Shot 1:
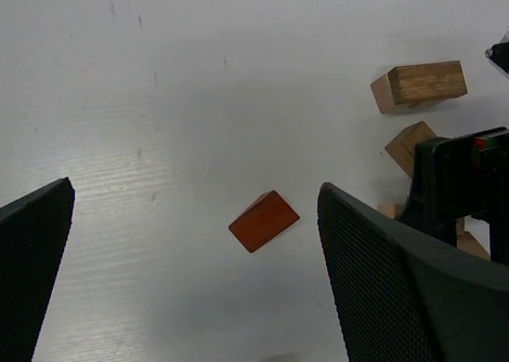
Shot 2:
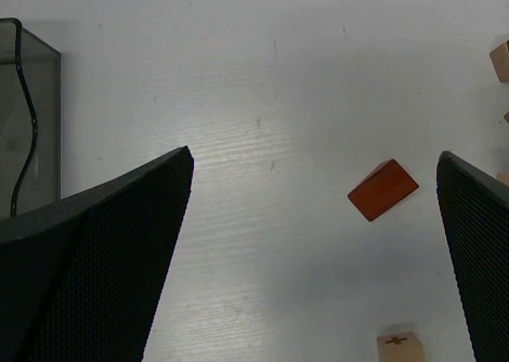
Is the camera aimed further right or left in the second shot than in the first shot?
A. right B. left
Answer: B.
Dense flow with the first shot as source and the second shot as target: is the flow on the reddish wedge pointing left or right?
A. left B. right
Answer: B.
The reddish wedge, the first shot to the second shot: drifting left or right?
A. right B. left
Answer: A.
